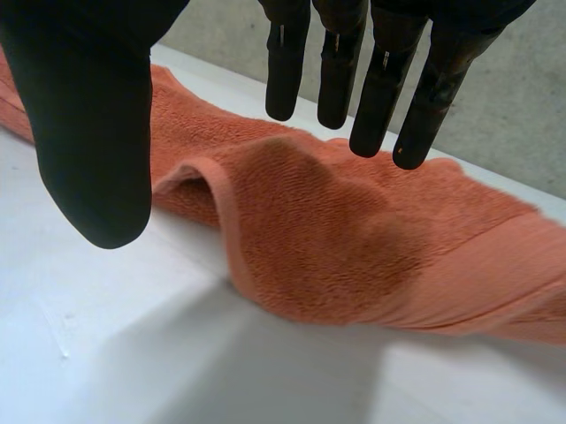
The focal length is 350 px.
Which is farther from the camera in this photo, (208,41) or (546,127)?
(208,41)

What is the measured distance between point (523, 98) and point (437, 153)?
0.474ft

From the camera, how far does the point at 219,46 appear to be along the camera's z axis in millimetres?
767

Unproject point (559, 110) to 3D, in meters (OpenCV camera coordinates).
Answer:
(0.420, -0.148, 0.518)

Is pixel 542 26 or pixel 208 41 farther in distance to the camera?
pixel 208 41

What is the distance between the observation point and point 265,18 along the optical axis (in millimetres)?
695

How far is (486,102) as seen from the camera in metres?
0.559

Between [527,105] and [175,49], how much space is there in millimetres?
730

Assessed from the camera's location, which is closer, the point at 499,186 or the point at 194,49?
the point at 499,186

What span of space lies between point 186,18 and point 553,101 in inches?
28.78

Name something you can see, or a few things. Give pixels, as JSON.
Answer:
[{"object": "rumpled towel", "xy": [355, 239]}]

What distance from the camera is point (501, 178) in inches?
22.24

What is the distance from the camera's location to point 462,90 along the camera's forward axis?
56.9 centimetres

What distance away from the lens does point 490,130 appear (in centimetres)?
56.9

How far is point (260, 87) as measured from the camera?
685mm

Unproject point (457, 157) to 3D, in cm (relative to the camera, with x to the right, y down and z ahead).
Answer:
(31.0, -9.0, 60.4)

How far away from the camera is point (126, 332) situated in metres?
0.146

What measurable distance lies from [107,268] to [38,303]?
0.032 meters
